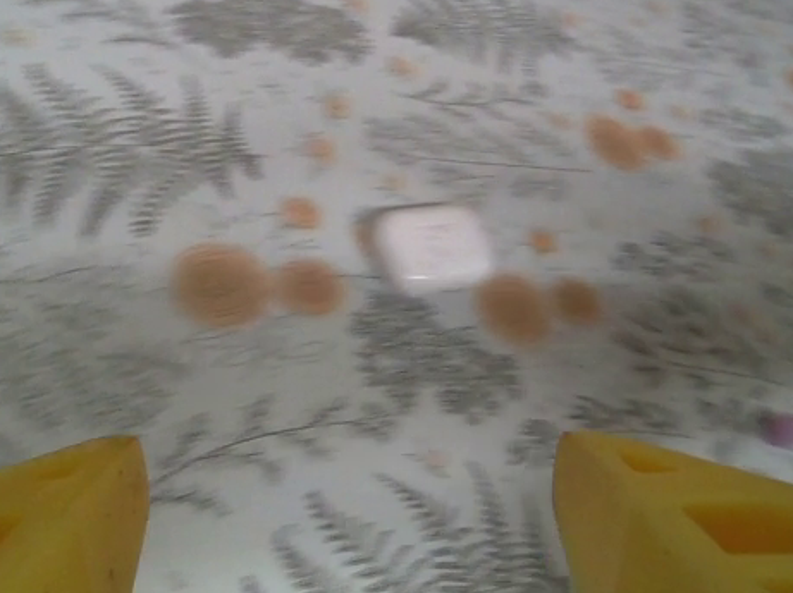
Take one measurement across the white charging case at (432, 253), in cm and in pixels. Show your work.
Real span ~ 4.2 cm
Edge pixels: (424, 204), (439, 289)
Span in the image = sqrt((439 - 424)**2 + (289 - 204)**2) = 86 px
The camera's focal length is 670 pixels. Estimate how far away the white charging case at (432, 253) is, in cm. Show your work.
Distance = focal length * real span / span in the image = 670 * 4.2 / 86 = 32.7 cm
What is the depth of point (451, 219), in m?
0.326
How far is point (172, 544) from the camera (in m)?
0.227
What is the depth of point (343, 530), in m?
0.249
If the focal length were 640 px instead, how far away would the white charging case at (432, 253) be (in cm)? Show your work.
Distance = focal length * real span / span in the image = 640 * 4.2 / 86 = 31.3 cm
